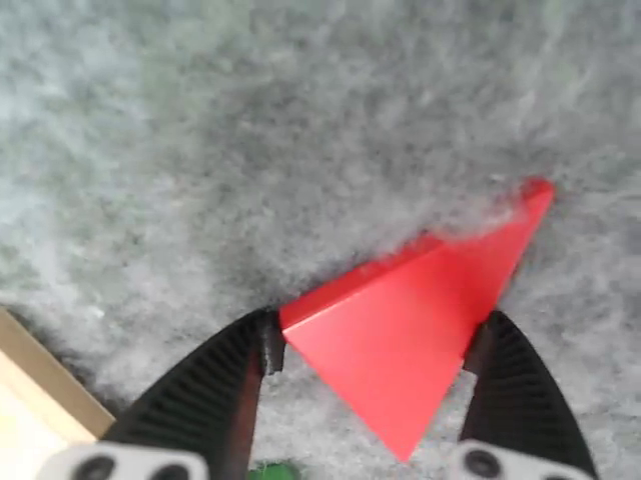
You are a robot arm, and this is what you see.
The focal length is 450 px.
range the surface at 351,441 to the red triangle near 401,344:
4.9 centimetres
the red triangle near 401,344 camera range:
10.4 centimetres
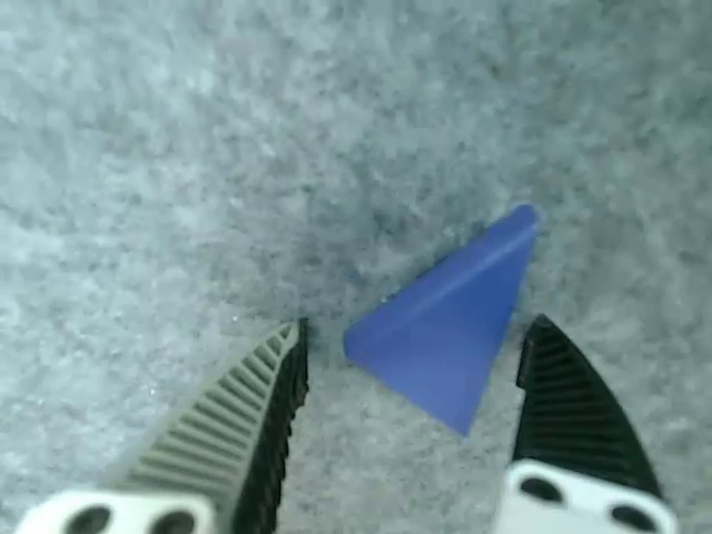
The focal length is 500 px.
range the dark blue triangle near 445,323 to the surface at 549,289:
2.4 centimetres
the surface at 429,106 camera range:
8.5 centimetres
